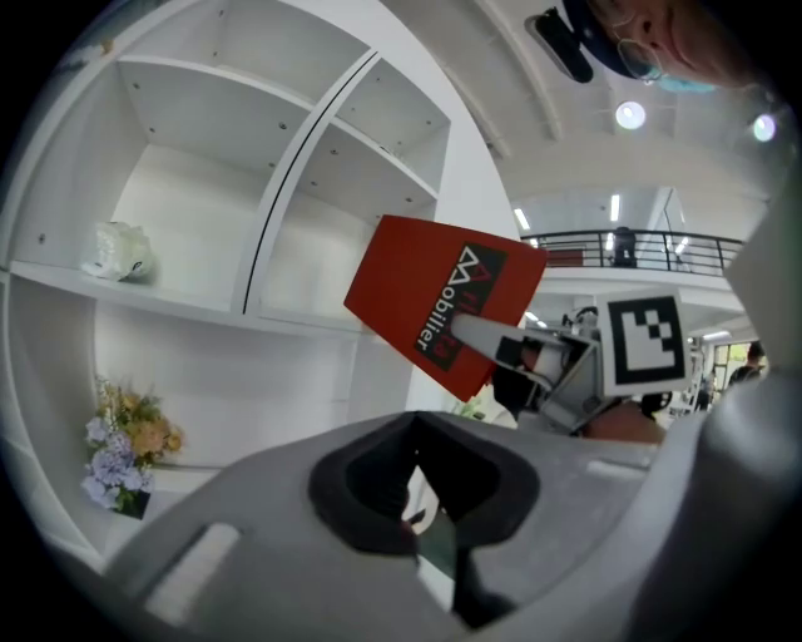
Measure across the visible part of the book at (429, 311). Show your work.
Physical size ~ 15.7 cm
Opposite edges: (407, 357), (470, 229)
Apparent size = sqrt((470 - 407)**2 + (357 - 229)**2) = 143 px
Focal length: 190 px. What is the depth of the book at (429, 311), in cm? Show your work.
Distance from the camera = focal length * physical size / apparent size = 190 * 15.7 / 143 = 20.9 cm
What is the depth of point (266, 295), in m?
0.372
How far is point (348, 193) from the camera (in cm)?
39.0
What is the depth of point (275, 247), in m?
0.369
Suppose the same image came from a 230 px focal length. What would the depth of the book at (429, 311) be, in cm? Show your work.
Distance from the camera = focal length * physical size / apparent size = 230 * 15.7 / 143 = 25.3 cm
